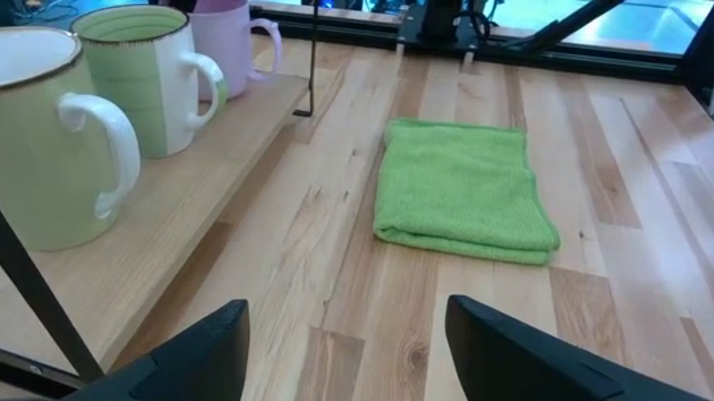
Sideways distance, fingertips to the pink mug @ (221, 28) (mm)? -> left 91
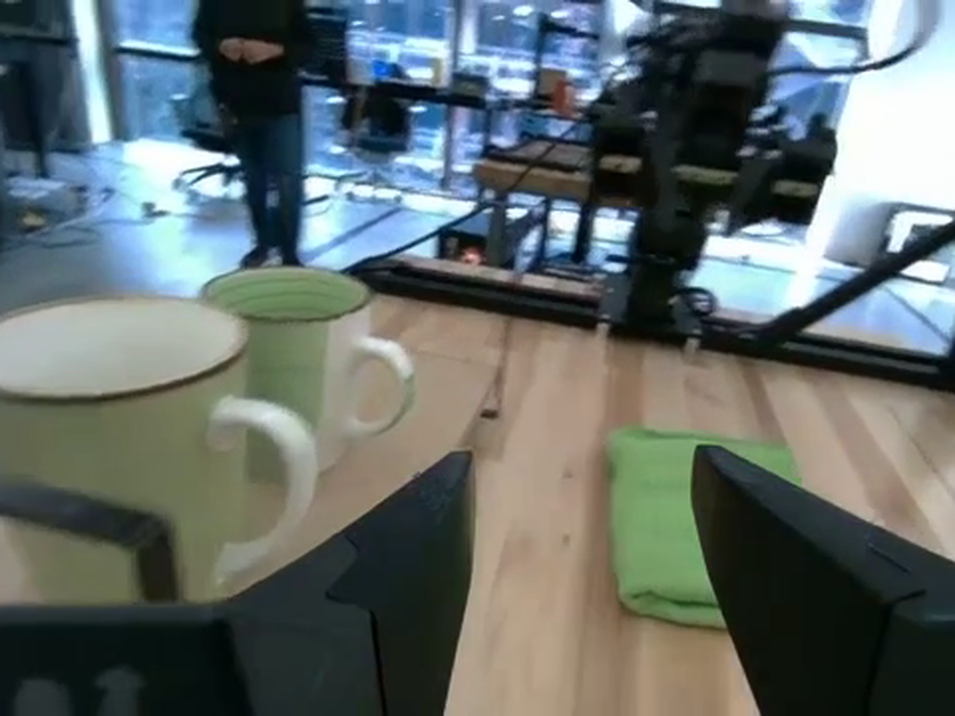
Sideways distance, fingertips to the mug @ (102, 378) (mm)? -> left 155
